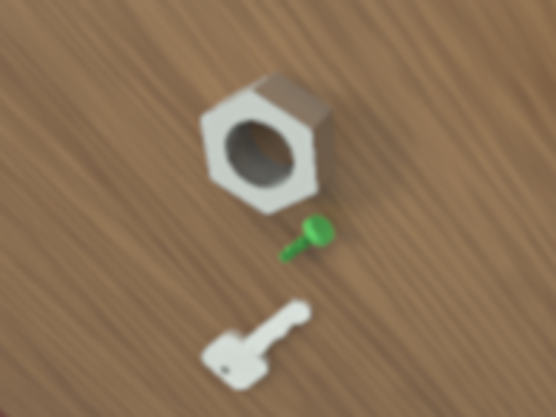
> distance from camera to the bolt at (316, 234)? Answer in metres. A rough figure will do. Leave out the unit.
0.24
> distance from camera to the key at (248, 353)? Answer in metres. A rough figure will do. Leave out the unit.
0.28
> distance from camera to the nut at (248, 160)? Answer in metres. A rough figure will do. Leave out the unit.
0.24
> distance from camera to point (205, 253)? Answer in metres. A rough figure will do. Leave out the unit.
0.27
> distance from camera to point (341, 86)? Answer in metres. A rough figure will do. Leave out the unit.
0.22
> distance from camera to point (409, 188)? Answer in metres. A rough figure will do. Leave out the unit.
0.23
